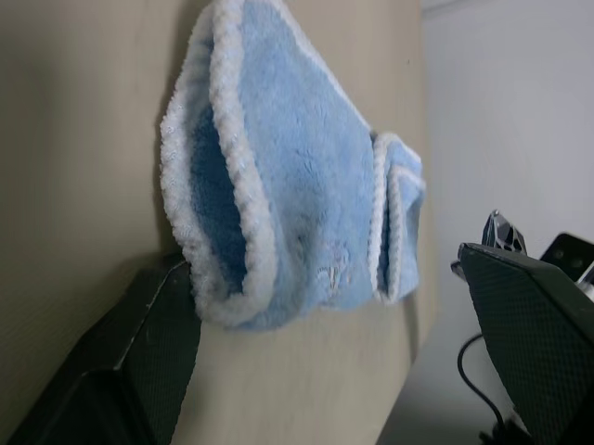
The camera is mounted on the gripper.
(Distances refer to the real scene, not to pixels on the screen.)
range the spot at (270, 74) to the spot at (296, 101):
1.8 cm
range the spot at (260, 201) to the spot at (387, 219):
16.5 cm
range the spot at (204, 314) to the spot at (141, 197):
3.1 cm
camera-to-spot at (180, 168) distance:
8.7 cm
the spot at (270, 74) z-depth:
10.0 cm
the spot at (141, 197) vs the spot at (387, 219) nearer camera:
The spot at (141, 197)
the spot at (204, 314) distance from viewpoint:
8.7 cm
